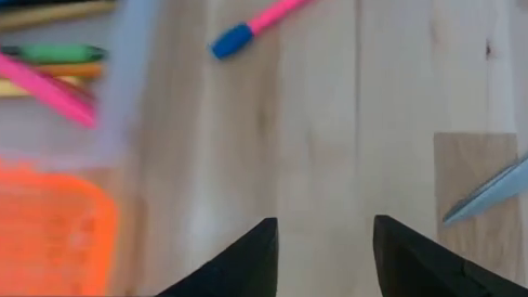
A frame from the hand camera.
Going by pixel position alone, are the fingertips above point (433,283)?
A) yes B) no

A) yes

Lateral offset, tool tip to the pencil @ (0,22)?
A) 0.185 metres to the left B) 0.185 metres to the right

A) 0.185 metres to the left

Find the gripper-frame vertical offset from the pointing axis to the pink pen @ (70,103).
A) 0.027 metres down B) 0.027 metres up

B) 0.027 metres up

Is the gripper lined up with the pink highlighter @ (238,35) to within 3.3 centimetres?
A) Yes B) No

B) No

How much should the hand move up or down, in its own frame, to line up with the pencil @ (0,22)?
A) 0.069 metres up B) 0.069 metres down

A) 0.069 metres up

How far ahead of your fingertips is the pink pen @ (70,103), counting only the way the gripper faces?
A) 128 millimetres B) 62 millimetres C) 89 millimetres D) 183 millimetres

C) 89 millimetres

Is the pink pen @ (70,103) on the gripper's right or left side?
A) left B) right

A) left

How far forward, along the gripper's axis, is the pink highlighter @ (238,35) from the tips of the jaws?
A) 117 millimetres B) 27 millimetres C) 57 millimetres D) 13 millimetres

A) 117 millimetres

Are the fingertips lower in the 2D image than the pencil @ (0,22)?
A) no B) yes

B) yes

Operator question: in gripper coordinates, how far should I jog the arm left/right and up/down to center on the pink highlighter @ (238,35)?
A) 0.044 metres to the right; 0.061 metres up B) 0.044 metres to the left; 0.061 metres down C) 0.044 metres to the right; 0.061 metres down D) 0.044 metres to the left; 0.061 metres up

D) 0.044 metres to the left; 0.061 metres up

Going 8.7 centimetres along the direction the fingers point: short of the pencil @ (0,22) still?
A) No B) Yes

B) Yes

